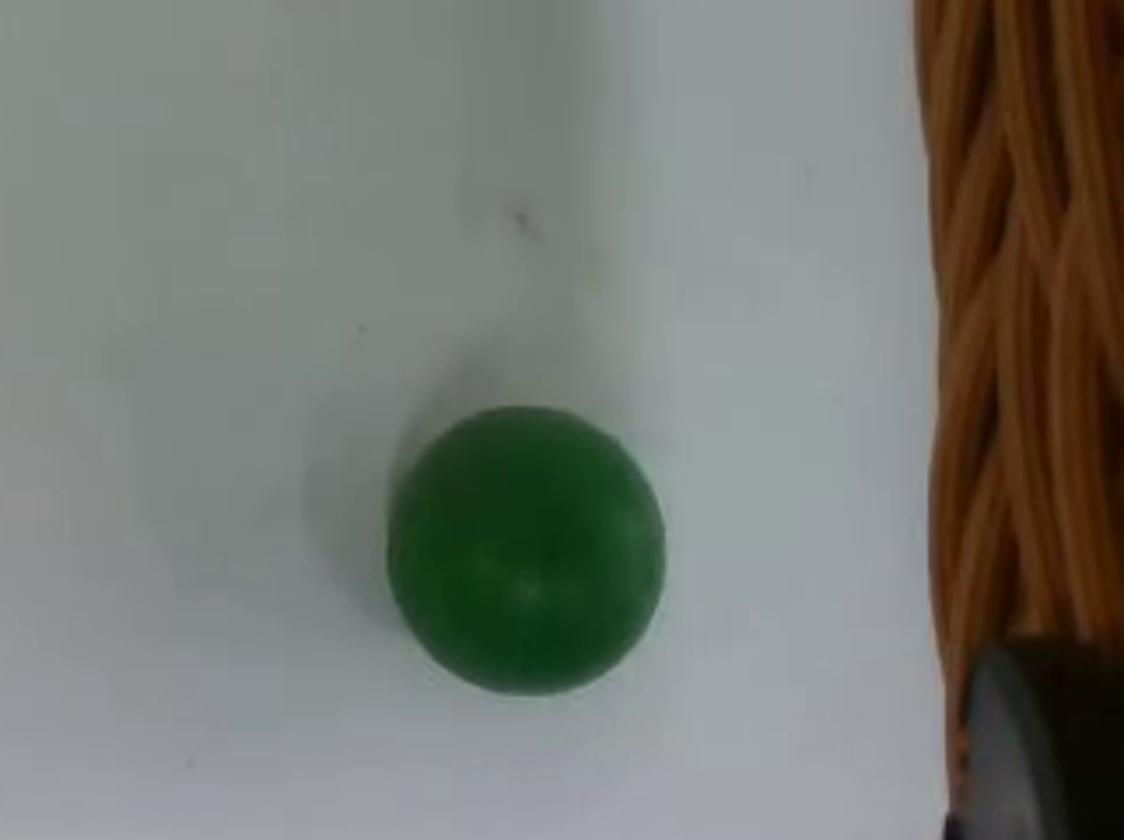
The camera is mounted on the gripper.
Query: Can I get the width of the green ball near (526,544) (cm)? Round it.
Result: Probably around 4 cm.
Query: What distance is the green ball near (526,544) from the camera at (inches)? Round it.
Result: Around 13 in.
